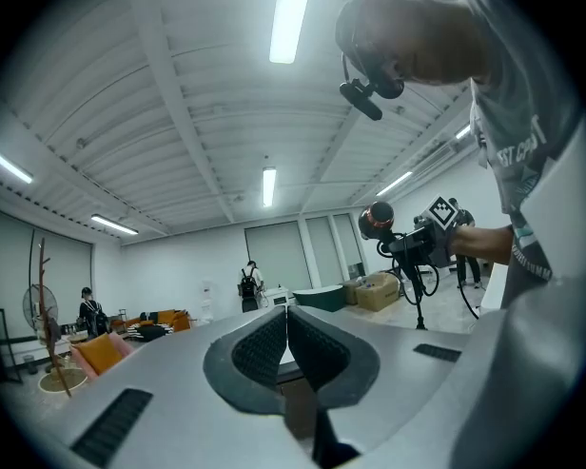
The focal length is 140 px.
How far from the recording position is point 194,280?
317.7cm

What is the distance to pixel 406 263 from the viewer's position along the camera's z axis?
296mm

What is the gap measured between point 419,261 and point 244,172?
97.22 inches

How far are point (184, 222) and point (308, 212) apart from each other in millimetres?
3559

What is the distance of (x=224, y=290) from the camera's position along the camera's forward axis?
330.0cm

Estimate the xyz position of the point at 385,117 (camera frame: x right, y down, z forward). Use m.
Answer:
(1.353, -1.686, 1.541)

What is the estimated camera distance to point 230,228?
12.363 feet

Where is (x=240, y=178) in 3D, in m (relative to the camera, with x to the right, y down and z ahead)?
(-0.909, -0.981, 2.307)

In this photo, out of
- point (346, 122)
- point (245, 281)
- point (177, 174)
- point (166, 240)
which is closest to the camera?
point (346, 122)

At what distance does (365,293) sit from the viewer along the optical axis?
2.80m

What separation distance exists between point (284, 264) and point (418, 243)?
3787mm

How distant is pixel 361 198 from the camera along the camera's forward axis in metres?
4.08

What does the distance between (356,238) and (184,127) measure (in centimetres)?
493.9

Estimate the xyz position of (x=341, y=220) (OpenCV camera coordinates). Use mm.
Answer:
(1605, -478, 4674)

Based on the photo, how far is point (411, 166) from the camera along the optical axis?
2942 millimetres

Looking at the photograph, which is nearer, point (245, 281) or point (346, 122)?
point (346, 122)

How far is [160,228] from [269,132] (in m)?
3.46

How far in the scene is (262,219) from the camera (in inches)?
159.60

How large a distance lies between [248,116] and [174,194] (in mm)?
1954

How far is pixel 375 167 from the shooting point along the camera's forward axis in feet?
9.46

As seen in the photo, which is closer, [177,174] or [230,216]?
[177,174]

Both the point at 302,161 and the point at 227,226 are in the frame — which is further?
the point at 227,226

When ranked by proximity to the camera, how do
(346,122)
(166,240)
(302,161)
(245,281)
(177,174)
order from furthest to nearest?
(166,240)
(245,281)
(302,161)
(177,174)
(346,122)
